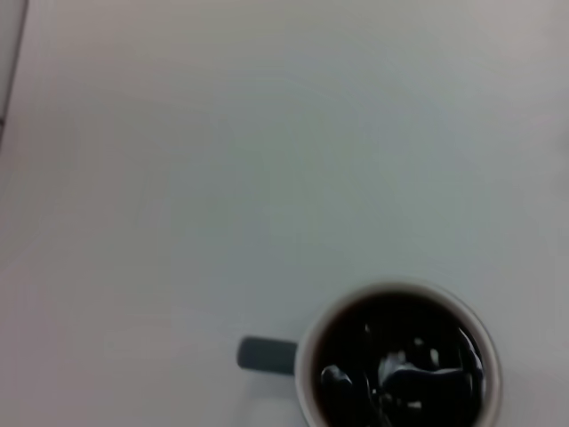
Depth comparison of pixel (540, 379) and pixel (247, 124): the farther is pixel (247, 124).
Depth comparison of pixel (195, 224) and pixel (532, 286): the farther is pixel (195, 224).
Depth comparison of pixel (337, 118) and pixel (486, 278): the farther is pixel (337, 118).
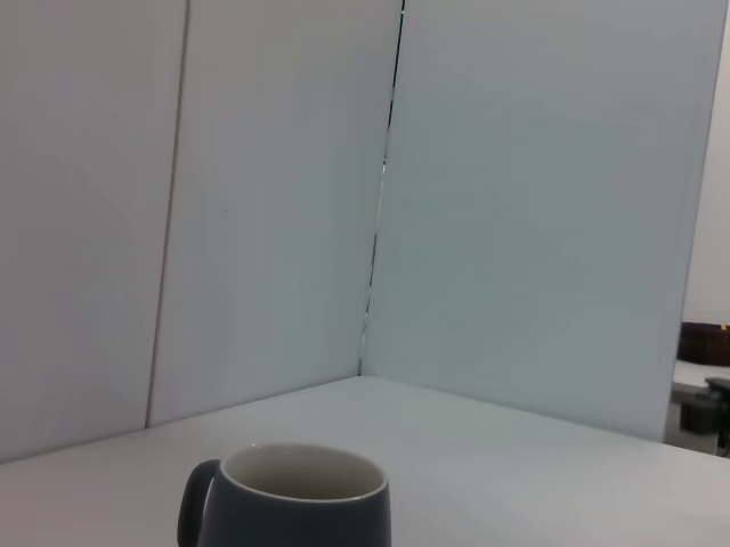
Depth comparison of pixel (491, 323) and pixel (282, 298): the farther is pixel (491, 323).
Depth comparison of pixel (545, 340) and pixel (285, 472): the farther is pixel (545, 340).
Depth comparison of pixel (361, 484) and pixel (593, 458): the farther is pixel (593, 458).
